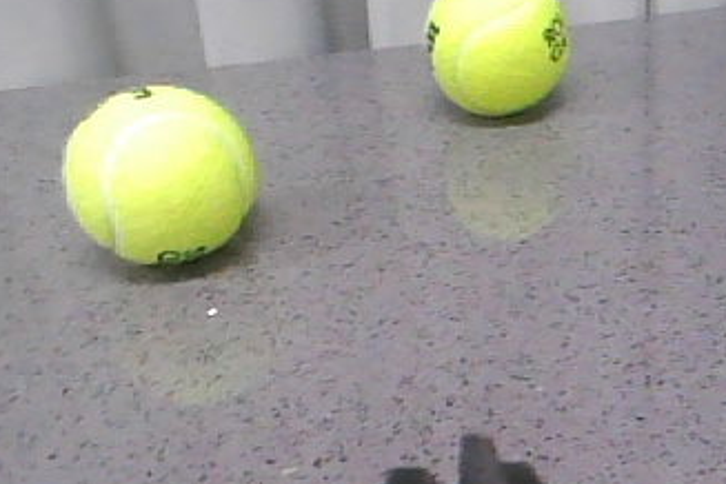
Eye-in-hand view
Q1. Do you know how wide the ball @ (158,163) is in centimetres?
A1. 6.8 centimeters

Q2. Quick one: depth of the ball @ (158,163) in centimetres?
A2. 39.7 centimeters

